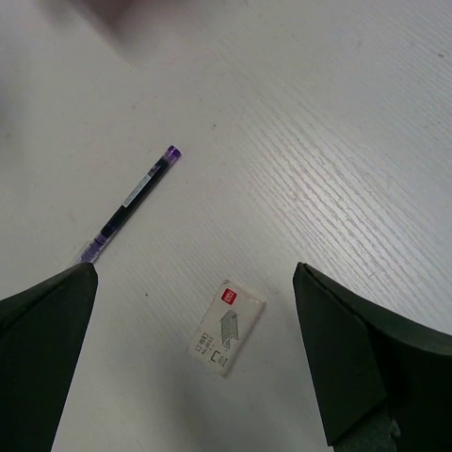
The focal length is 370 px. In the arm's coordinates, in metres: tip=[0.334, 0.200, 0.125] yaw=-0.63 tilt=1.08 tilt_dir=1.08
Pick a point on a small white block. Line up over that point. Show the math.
Small white block: pixel (227, 327)
Going straight down, the gripper lands at: (238, 283)
Offset right in the picture ≈ -0.006 m
Offset up in the picture ≈ -0.029 m
Picture right, in the arm's axes = (cos(yaw), sin(yaw)) = (cos(-0.63), sin(-0.63)) = (0.808, -0.589)
Picture up, in the arm's axes = (-sin(yaw), cos(yaw)) = (0.589, 0.808)
Move = offset right * picture right + offset up * picture up = -0.006 * (0.808, -0.589) + (-0.029) * (0.589, 0.808) = (-0.022, -0.020) m
Target = tip + move = (0.334, 0.200) + (-0.022, -0.020) = (0.312, 0.180) m
Length of the move = sqrt((-0.022)^2 + (-0.020)^2) = 0.030 m
Lined up to begin with (within 0.02 m)? 0.030 >= 0.02, so no
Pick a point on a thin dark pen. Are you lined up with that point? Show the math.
Thin dark pen: pixel (130, 202)
Going straight down, the gripper lands at: (238, 283)
Offset right in the picture ≈ -0.081 m
Offset up in the picture ≈ 0.058 m
Picture right, in the arm's axes = (cos(yaw), sin(yaw)) = (cos(-0.63), sin(-0.63)) = (0.808, -0.589)
Picture up, in the arm's axes = (-sin(yaw), cos(yaw)) = (0.589, 0.808)
Move = offset right * picture right + offset up * picture up = -0.081 * (0.808, -0.589) + 0.058 * (0.589, 0.808) = (-0.031, 0.095) m
Target = tip + move = (0.334, 0.200) + (-0.031, 0.095) = (0.303, 0.295) m
Length of the move = sqrt((-0.031)^2 + 0.095^2) = 0.100 m
Lined up (within 0.02 m)? 0.100 >= 0.02, so no
